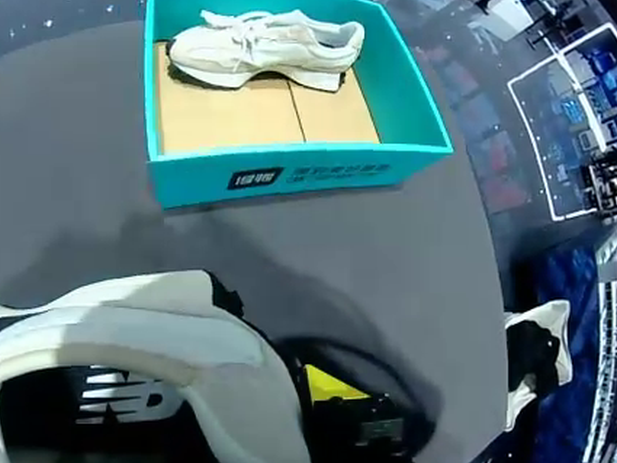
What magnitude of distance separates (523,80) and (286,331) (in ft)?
13.81

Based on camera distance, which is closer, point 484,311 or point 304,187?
point 304,187

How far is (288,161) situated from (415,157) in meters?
0.17

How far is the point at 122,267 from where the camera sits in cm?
31.9

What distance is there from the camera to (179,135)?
37.5 cm

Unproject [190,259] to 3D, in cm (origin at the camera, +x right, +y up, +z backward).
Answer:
(-14.3, -3.2, -35.5)

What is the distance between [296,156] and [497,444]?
7.747 ft

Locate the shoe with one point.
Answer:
(79, 344)

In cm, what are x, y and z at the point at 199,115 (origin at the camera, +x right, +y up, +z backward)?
(-14.9, 16.6, -39.3)

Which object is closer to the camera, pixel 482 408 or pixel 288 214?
pixel 288 214

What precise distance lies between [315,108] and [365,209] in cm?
18.2

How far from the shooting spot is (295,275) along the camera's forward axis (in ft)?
1.32

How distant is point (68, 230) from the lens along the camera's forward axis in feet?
0.98

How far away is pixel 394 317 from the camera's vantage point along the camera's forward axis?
0.45 m

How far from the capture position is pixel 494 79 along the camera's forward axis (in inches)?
111.26

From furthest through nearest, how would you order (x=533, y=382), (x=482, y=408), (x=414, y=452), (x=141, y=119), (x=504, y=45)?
(x=504, y=45) → (x=533, y=382) → (x=482, y=408) → (x=414, y=452) → (x=141, y=119)

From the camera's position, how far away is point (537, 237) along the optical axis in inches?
95.88

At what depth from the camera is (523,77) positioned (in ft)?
9.19
